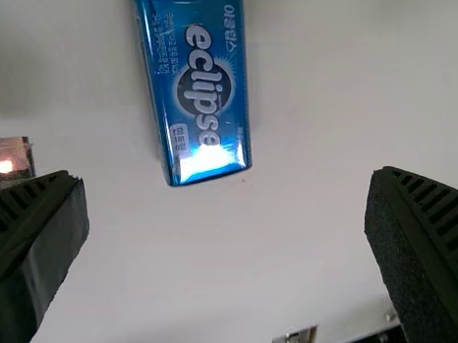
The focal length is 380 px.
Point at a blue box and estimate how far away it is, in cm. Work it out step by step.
Pixel: (190, 27)
Endpoints: (148, 89), (245, 79)
Size in the image = √((245 − 148)² + (89 − 79)²) = 98 px
Actual size ≈ 3.4 cm
Distance from the camera = focal length × actual size ÷ size in the image = 380 × 3.4 ÷ 98 = 13.2 cm
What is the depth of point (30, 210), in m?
0.091
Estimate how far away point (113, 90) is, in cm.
14.8
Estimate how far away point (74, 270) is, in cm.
18.0
